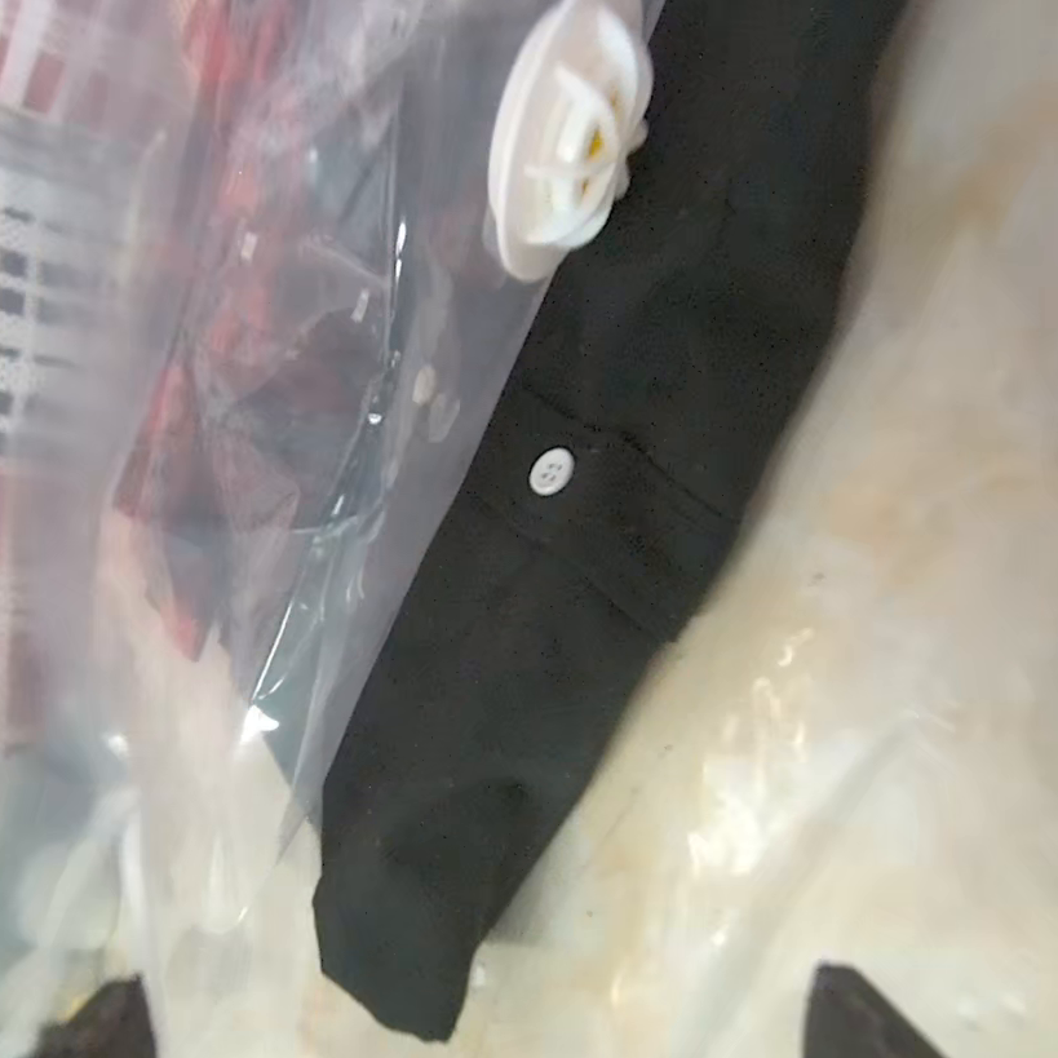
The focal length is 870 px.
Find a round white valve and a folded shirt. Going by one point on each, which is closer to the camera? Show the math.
Round white valve: at (569, 125), depth ~ 16.3 cm
Folded shirt: at (631, 491), depth ~ 18.3 cm
Depths: 16.3 < 18.3
Answer: round white valve
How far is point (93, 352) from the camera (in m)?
0.730
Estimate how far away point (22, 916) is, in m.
0.501
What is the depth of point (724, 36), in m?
0.175
